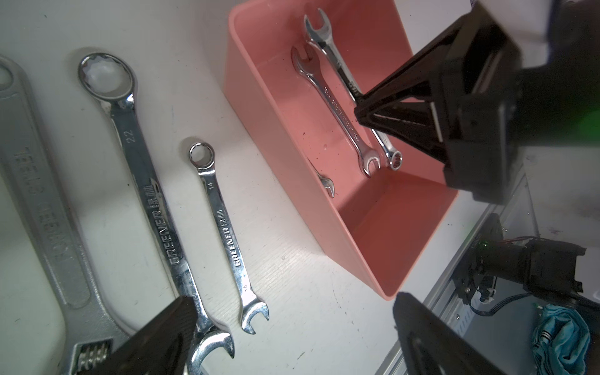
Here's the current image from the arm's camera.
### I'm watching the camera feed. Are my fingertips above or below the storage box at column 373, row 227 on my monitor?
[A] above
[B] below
B

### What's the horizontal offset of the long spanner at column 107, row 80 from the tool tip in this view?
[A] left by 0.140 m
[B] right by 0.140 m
A

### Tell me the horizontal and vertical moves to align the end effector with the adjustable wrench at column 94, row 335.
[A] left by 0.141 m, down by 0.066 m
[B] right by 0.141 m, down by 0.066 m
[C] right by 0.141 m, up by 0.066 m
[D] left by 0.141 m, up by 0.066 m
A

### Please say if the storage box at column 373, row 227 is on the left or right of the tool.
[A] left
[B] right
B

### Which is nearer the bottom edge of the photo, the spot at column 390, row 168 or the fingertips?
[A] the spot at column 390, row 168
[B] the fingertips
B

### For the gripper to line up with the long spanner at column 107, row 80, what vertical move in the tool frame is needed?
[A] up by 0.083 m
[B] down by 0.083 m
A

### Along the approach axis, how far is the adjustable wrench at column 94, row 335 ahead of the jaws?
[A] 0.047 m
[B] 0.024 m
B

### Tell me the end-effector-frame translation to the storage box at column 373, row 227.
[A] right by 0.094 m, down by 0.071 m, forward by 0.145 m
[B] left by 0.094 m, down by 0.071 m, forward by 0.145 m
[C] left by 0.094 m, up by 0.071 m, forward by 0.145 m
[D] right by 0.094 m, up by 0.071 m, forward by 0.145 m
A

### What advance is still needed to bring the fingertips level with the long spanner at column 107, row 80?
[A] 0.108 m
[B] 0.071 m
A

